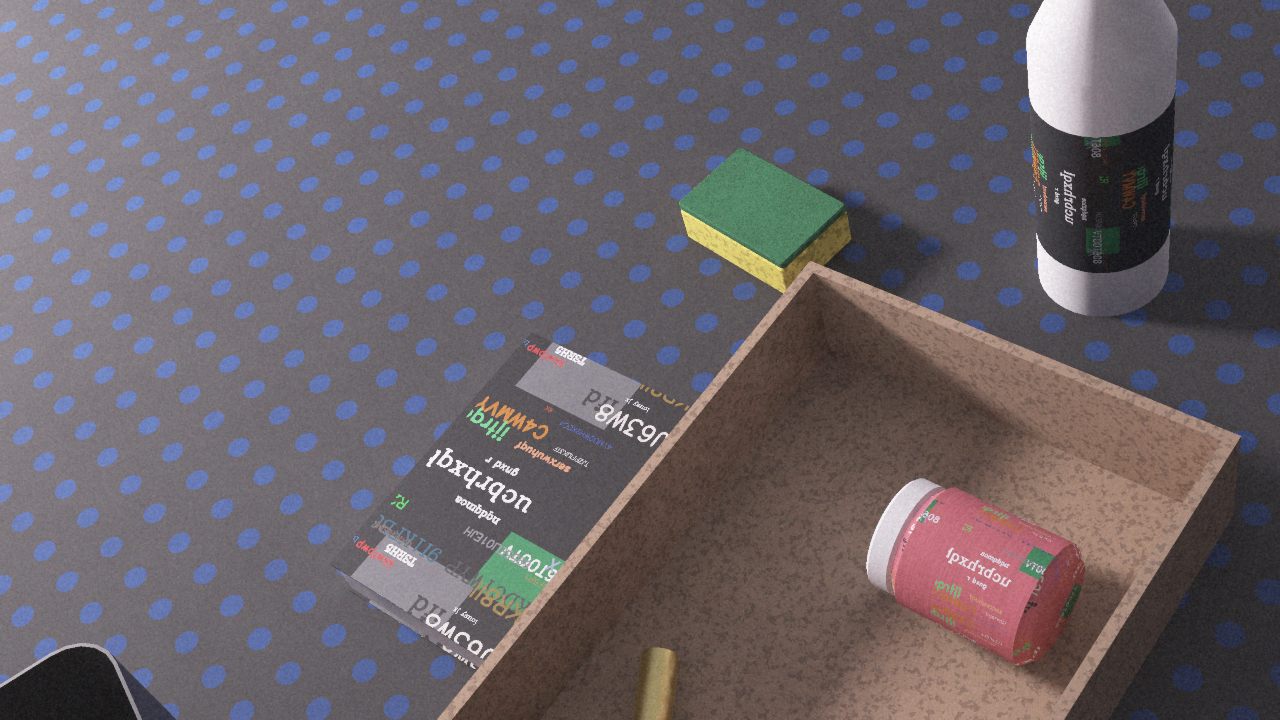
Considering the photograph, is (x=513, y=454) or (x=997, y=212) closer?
(x=513, y=454)

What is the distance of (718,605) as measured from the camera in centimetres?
90.8

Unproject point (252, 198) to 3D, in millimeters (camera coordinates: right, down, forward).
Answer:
(-286, -119, 1210)

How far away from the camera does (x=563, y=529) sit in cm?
92.8

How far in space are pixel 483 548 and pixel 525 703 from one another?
10.1cm

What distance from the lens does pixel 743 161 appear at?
1.072 meters

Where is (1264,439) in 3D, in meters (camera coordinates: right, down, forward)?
(0.343, 0.044, 0.899)

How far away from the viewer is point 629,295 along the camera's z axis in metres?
1.068

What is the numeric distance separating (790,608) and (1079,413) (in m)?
0.188

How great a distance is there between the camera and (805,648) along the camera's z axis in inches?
34.65

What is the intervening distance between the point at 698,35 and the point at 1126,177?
419mm

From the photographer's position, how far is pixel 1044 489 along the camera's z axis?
907 mm

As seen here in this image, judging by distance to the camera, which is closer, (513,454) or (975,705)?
(975,705)

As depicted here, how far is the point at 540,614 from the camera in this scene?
84.8 cm

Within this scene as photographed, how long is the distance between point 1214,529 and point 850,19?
494 mm

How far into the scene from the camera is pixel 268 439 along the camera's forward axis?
3.482 ft

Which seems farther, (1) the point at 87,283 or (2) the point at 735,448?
(1) the point at 87,283
